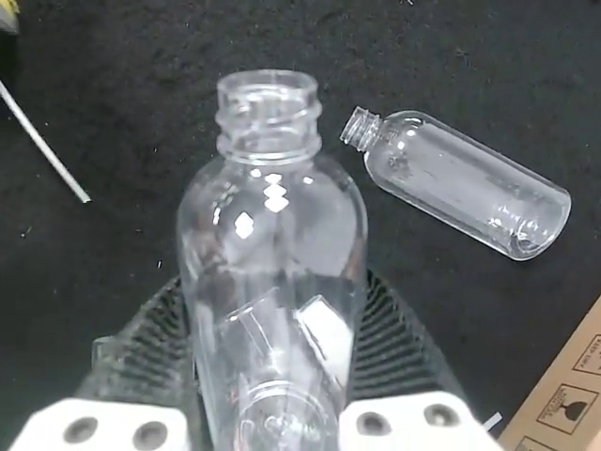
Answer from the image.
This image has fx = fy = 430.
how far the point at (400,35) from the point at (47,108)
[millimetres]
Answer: 213mm.
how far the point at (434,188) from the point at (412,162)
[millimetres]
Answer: 19mm.
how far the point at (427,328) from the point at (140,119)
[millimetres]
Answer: 198mm.
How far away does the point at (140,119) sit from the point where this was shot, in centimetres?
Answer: 24.2cm.
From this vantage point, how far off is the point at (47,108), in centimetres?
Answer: 23.9cm.
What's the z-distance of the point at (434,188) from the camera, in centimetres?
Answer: 23.5cm.
